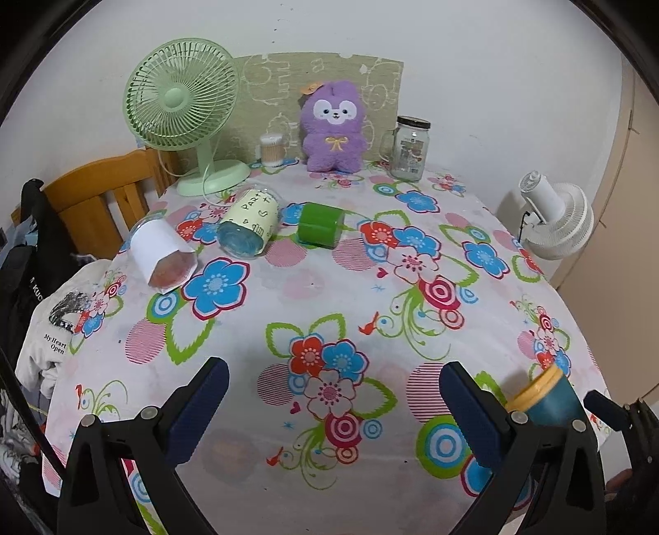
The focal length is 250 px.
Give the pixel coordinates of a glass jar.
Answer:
(410,148)

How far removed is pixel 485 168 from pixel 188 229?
0.81 metres

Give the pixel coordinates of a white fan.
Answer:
(556,218)

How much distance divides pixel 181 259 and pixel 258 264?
0.313ft

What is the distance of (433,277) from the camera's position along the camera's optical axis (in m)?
0.29

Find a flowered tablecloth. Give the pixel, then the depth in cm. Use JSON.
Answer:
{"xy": [330, 288], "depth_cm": 27.2}

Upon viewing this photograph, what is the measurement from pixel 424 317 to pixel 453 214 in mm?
265

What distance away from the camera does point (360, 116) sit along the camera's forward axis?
45.6 centimetres

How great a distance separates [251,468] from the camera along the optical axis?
14.4cm

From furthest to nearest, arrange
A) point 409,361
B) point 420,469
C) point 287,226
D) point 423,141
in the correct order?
point 423,141 → point 287,226 → point 409,361 → point 420,469

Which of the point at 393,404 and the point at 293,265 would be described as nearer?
the point at 393,404

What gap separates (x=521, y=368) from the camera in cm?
20.2

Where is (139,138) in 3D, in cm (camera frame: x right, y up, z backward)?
(-34.8, 27.1, -29.6)

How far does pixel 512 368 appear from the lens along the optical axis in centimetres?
20.3

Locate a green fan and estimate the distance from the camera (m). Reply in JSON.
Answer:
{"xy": [185, 111], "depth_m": 0.286}

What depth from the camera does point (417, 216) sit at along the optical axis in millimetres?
393

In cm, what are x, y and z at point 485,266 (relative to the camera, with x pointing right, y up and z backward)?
(21.9, 3.1, -31.3)

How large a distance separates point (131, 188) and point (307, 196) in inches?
20.94

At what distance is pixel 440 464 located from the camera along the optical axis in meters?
0.15

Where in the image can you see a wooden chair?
(99, 190)

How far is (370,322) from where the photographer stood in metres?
0.24

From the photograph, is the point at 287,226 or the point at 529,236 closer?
the point at 287,226

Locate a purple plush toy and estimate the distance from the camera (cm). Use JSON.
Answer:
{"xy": [332, 128], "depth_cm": 44.6}
